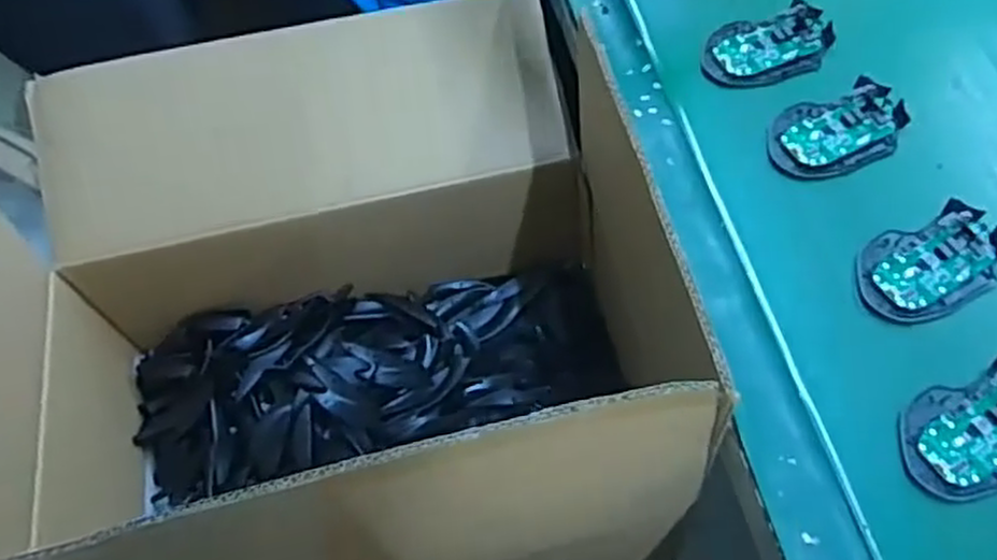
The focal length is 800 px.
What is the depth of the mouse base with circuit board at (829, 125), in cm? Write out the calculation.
Edge pixels: (769, 160), (905, 104)
Actual size ≈ 11.7 cm
Size in pixels = √((905 − 769)² + (160 − 104)²) = 147 px
Depth = focal length × actual size / size in pixels = 800 × 11.7 / 147 = 63.7 cm
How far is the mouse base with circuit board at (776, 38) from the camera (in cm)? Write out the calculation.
Edge pixels: (702, 72), (833, 25)
Actual size ≈ 11.9 cm
Size in pixels = √((833 − 702)² + (72 − 25)²) = 139 px
Depth = focal length × actual size / size in pixels = 800 × 11.9 / 139 = 68.5 cm
